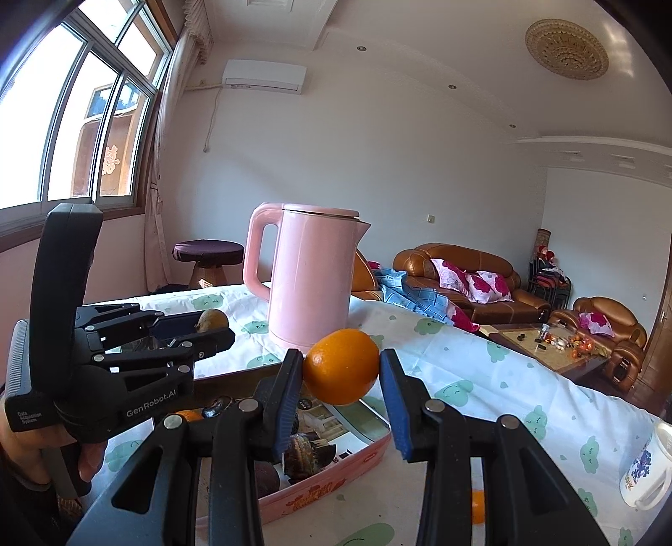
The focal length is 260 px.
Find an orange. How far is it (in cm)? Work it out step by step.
Position in the image: (341, 364)
Edges: (310, 390), (375, 344)
Size in pixels = √((375 - 310)² + (390 - 344)²) = 80 px
Real size ≈ 3.7 cm
Depth = focal length · real size / size in pixels = 260 · 3.7 / 80 = 12.0 cm
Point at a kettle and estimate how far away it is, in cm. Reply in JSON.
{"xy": [306, 296], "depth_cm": 38.6}
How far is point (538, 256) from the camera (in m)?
3.095
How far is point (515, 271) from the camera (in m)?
3.244
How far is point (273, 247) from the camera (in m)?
2.367
